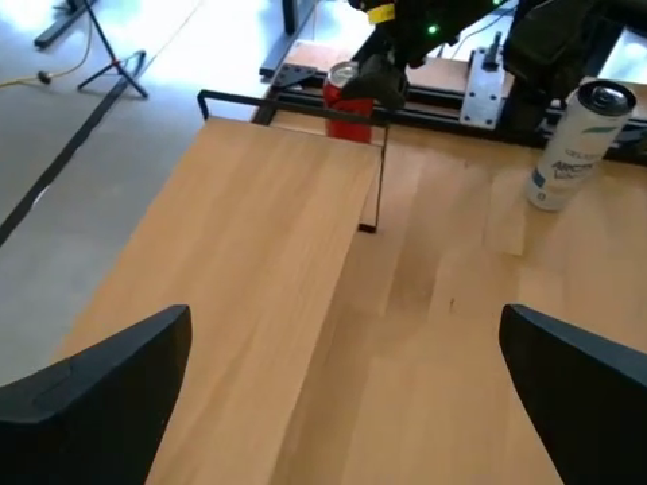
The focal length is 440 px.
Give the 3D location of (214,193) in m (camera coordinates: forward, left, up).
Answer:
(0.421, 0.106, 0.048)

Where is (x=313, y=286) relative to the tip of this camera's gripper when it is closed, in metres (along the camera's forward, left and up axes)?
(0.251, 0.013, -0.016)

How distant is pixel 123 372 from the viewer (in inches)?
2.88

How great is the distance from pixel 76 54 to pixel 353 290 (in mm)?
2437

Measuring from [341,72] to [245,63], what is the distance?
1.862m

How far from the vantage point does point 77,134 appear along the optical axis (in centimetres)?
189.2

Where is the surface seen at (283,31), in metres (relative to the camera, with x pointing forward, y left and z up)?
(2.295, 0.212, 1.112)

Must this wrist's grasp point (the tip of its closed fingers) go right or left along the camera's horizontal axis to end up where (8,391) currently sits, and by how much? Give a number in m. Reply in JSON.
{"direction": "left", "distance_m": 0.051}

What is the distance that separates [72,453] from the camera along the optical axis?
2.37 inches

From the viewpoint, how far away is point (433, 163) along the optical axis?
0.625 metres

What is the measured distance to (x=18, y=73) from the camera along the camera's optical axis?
2176 mm

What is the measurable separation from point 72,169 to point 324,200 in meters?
1.756

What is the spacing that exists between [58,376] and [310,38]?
2405 mm

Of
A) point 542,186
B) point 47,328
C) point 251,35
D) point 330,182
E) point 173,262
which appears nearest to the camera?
point 173,262

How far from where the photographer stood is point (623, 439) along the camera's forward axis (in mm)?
72

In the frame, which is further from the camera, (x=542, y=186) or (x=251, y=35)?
(x=251, y=35)

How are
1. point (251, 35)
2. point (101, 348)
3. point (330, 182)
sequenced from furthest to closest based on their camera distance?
point (251, 35), point (330, 182), point (101, 348)

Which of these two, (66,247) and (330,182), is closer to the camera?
(330,182)

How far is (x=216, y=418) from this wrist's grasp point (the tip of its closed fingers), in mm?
235

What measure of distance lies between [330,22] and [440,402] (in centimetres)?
227.9

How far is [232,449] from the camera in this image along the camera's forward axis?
0.958 ft

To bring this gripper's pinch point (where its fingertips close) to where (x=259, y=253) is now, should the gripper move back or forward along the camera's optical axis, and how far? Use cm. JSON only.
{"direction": "forward", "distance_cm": 27.0}

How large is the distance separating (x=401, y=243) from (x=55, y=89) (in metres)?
2.227

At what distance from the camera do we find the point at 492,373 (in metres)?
0.460

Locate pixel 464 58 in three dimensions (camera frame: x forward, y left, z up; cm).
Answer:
(75.0, -23.7, 31.1)

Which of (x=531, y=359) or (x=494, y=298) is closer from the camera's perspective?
(x=531, y=359)

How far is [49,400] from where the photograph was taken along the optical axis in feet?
0.192
